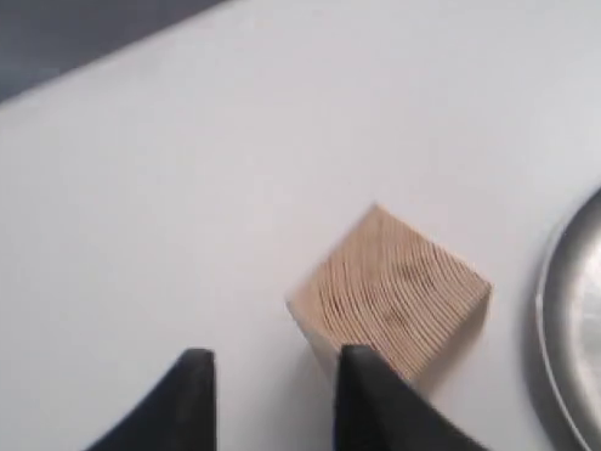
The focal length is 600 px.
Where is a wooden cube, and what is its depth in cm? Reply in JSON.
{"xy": [395, 300], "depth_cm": 32.0}
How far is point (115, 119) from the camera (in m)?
0.55
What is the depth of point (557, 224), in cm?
40.4
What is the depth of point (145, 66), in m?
0.57
